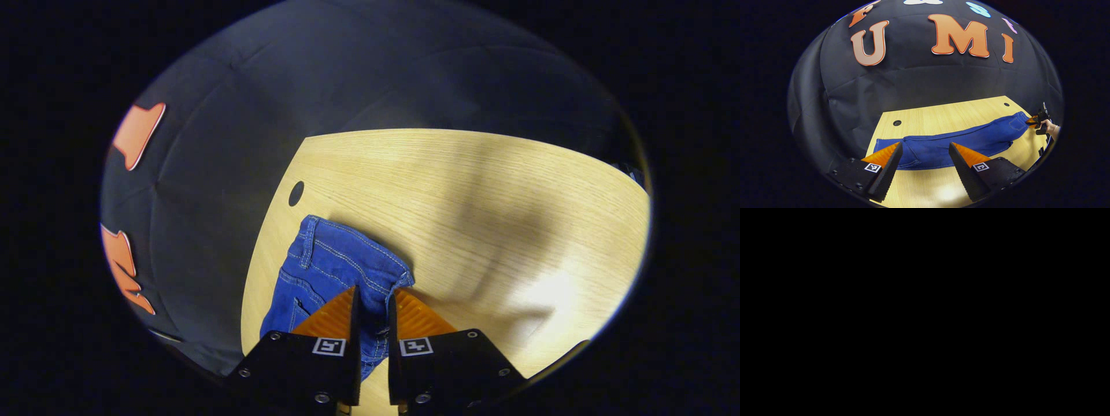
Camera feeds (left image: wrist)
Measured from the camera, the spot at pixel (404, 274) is 13 centimetres away.
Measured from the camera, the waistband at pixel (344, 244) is 16 centimetres away.
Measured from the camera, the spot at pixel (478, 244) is 11 centimetres away.
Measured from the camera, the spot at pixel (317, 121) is 41 centimetres away.
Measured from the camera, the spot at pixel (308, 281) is 17 centimetres away.
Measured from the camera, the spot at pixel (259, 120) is 31 centimetres away.
